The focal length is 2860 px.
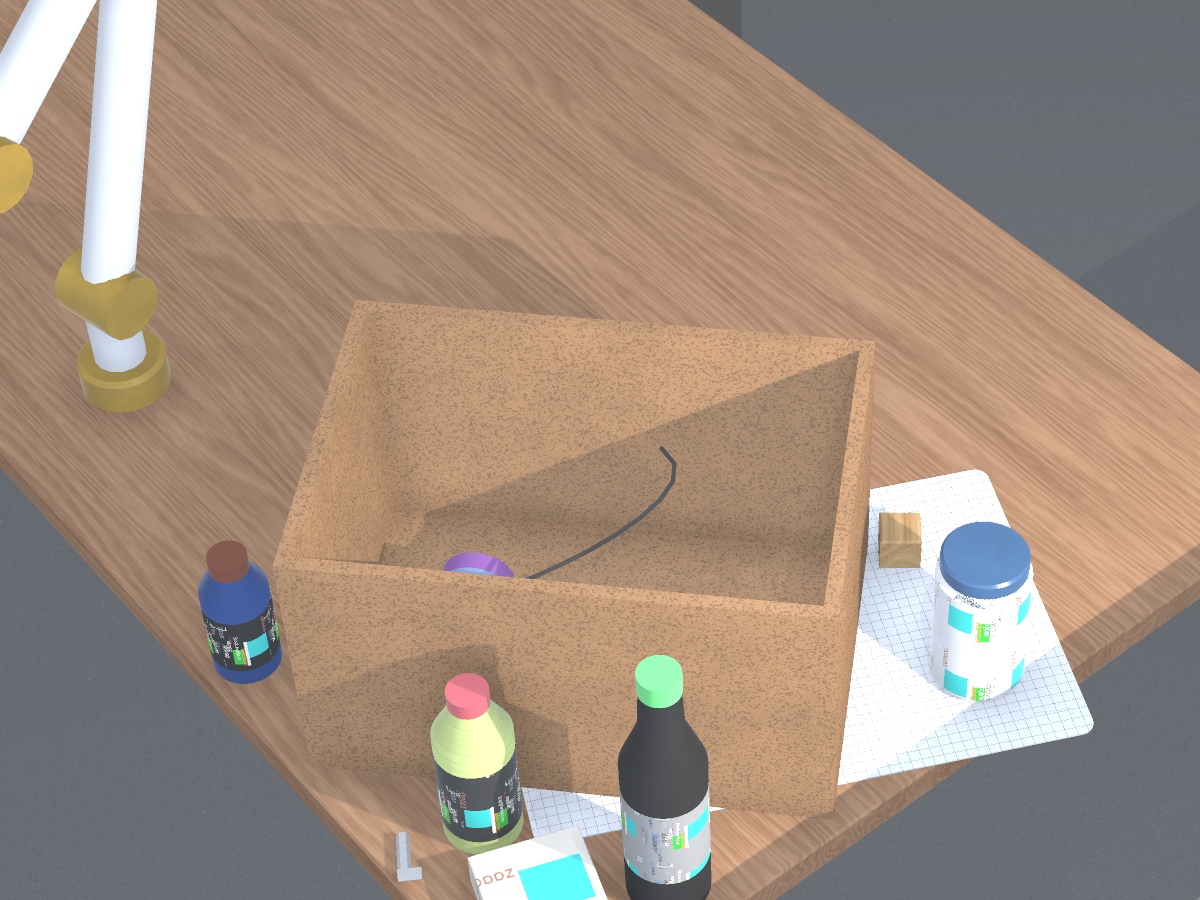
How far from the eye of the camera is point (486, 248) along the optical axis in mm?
2453

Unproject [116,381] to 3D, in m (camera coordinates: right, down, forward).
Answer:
(-0.390, -0.055, 2.312)

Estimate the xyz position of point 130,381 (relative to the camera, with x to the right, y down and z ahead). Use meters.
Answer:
(-0.379, -0.055, 2.313)

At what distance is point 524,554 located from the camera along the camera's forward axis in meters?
2.21

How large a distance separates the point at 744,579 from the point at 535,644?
11.41 inches

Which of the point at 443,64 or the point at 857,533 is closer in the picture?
the point at 857,533

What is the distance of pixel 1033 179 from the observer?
3.40 meters

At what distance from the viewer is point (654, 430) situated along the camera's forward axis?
6.988ft

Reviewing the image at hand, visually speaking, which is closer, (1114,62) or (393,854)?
(393,854)

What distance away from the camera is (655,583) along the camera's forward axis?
2180 millimetres

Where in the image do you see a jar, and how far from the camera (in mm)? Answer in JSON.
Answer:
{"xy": [981, 611], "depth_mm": 2013}

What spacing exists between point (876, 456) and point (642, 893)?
18.27 inches

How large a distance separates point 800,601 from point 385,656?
355 millimetres

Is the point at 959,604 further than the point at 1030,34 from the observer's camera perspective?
No

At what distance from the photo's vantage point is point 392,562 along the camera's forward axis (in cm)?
220.6

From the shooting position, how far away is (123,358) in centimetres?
231.0

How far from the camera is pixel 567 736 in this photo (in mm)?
2005

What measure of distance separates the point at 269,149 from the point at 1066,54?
1.35m
